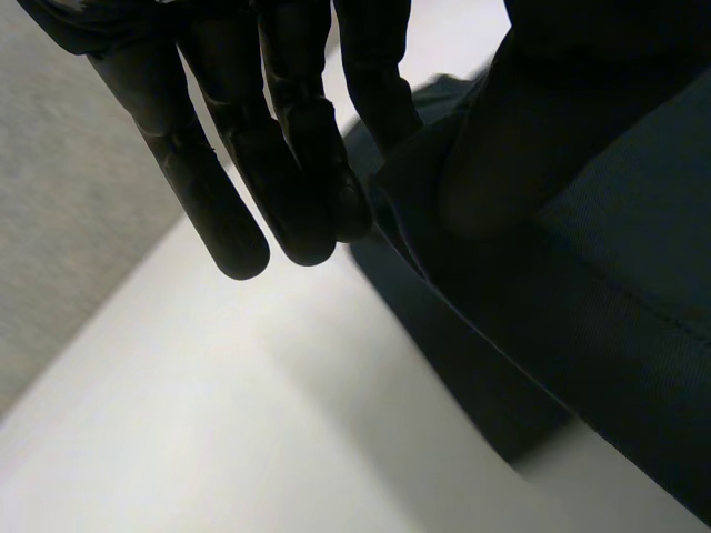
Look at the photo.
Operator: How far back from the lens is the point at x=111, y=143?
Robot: 55.1cm
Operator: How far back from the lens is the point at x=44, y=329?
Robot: 55.7cm
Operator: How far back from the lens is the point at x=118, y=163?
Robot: 56.1cm
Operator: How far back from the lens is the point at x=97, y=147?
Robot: 54.3cm
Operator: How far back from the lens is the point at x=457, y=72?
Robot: 39.7cm
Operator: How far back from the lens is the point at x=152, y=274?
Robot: 55.4cm
